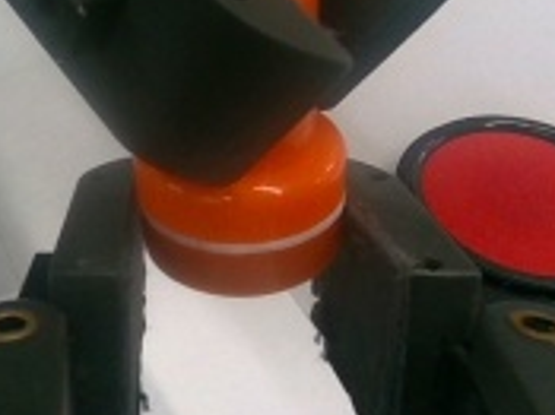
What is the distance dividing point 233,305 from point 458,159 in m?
0.081

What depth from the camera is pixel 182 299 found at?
0.610 ft

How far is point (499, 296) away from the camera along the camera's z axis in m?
0.184

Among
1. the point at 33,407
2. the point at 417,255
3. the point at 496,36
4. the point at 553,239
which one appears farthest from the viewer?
the point at 496,36

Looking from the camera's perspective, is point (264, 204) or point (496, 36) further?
point (496, 36)

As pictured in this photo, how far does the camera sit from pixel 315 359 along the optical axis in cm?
17.8

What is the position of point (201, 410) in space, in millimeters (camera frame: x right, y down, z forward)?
(-19, 48, 166)

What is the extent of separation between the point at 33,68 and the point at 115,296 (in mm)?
201

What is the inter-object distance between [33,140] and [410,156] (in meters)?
0.121

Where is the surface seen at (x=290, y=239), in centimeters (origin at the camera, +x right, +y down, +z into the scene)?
(0.1, 0.3, 7.8)

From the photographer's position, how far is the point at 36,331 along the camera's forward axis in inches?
2.59

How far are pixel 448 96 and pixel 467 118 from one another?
1.21 inches

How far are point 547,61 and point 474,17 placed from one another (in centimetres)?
3.5

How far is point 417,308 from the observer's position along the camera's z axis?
7.5 cm

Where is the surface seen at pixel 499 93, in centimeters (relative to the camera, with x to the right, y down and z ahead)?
(7.6, -4.0, 25.4)

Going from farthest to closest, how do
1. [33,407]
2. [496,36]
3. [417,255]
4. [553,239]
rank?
[496,36] > [553,239] > [417,255] > [33,407]

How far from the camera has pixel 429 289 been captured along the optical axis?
0.074m

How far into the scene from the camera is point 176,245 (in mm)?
78

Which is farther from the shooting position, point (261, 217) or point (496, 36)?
point (496, 36)

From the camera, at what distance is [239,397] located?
169mm

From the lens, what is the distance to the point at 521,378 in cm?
6.6
